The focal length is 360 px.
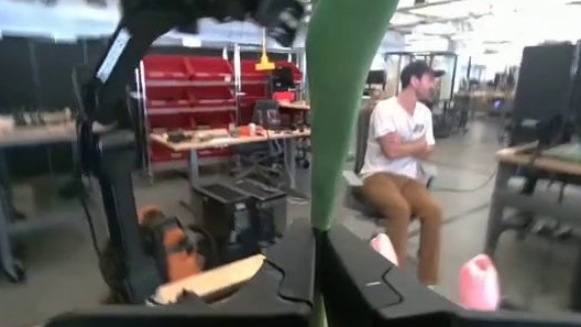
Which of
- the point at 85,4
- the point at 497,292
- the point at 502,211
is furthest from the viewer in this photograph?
the point at 85,4

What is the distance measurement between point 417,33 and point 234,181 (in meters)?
4.088

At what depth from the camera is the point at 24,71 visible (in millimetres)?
3593

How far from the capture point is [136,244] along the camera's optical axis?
60.5 centimetres

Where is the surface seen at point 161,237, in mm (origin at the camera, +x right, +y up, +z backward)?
(-664, -378, -1798)

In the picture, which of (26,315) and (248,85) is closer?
(26,315)

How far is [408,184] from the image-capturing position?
2.160 meters

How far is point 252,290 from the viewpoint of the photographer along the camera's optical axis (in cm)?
6.2

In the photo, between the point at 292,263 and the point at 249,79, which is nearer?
the point at 292,263

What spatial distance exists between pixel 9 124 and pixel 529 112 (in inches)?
142.24

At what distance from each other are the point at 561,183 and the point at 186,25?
2.911 meters

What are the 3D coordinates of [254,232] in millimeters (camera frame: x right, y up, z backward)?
(-253, -488, -2488)

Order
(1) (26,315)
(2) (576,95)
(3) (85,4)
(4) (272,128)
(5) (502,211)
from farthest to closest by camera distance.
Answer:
(3) (85,4) → (4) (272,128) → (5) (502,211) → (2) (576,95) → (1) (26,315)

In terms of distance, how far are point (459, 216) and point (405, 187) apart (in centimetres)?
161.2

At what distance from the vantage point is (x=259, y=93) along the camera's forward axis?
4753 mm

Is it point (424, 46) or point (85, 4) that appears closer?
point (85, 4)

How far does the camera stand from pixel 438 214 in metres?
2.116

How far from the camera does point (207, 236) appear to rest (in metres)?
2.311

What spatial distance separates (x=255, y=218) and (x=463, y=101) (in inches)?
167.76

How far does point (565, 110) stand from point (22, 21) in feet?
17.215

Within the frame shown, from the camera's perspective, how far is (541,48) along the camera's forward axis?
2471 mm

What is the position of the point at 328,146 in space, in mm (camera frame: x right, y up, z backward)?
(9, 4, -88)

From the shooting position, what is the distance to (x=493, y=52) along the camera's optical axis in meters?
5.027
